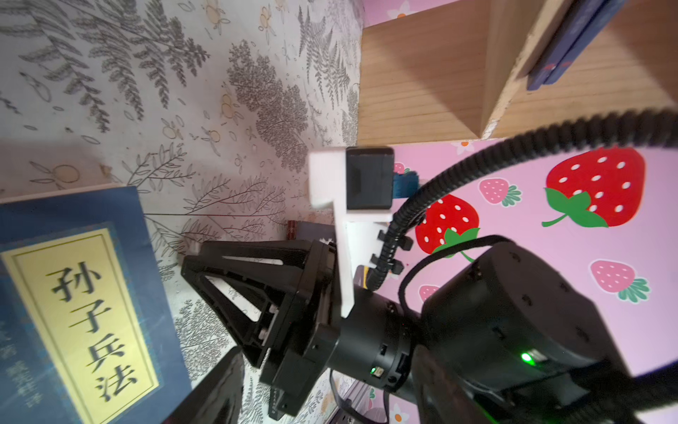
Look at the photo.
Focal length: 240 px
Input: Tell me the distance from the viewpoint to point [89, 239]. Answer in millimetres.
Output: Depth: 118 millimeters.
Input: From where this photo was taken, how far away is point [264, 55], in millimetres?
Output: Estimated at 219 millimeters.
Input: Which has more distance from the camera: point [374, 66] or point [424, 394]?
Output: Farther: point [374, 66]
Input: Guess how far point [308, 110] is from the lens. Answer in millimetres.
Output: 291 millimeters or so.
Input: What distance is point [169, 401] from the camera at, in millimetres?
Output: Around 160 millimeters.
